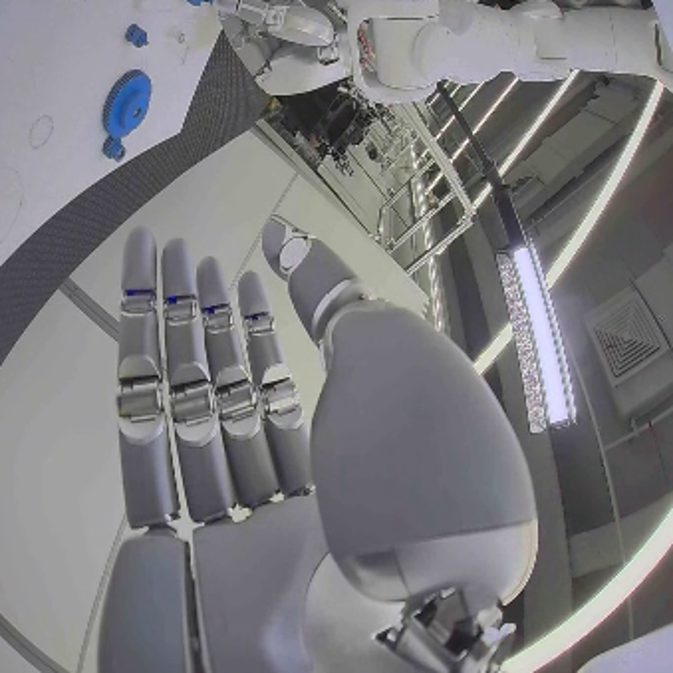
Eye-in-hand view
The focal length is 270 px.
**Question:** distance from camera to the spot at (94, 300)?
(a) 0.56 metres
(b) 0.85 metres
**Answer:** (b)

**Question:** How far off is the spot at (102, 362) from whoever took this picture?
(a) 1.25 metres
(b) 0.84 metres
(c) 0.57 metres
**Answer:** (b)

**Question:** What depth would a depth sensor at the camera report for the spot at (525, 259)?
(a) 0.09 metres
(b) 0.30 metres
(c) 0.16 metres
(d) 0.55 metres
**Answer:** (d)

**Question:** What's the camera depth reading for the spot at (400, 284)?
(a) 5.54 metres
(b) 2.68 metres
(c) 1.30 metres
**Answer:** (c)

**Question:** camera to the spot at (376, 278) distance pls
(a) 0.69 metres
(b) 1.26 metres
**Answer:** (b)

**Question:** Guess how far the spot at (193, 106) is from the lens.
(a) 0.34 metres
(b) 0.71 metres
(c) 1.49 metres
(d) 3.12 metres
**Answer:** (a)

